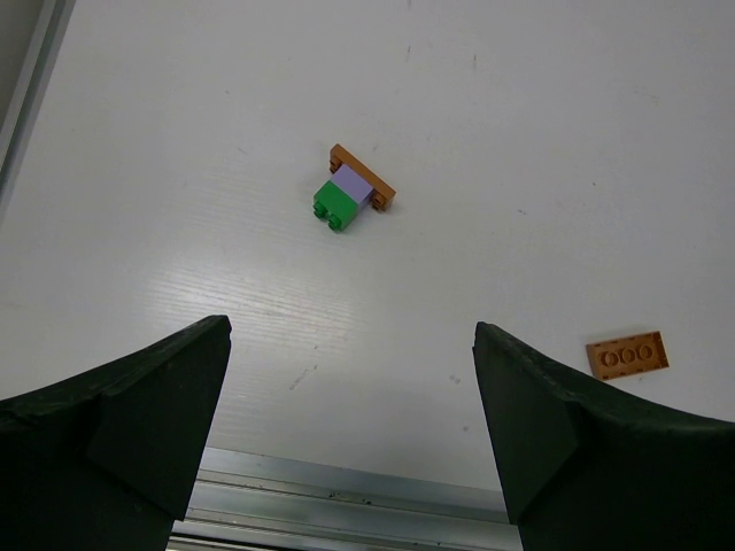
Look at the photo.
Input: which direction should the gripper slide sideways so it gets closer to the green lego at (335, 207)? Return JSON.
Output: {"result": "left"}
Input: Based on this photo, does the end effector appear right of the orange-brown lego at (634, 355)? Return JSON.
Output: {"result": false}
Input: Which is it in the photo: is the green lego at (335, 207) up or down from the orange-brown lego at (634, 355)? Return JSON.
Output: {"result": "up"}
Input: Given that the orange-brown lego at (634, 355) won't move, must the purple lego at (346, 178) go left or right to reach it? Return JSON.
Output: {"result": "right"}
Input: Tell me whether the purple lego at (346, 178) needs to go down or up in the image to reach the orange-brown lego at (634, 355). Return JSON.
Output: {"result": "down"}
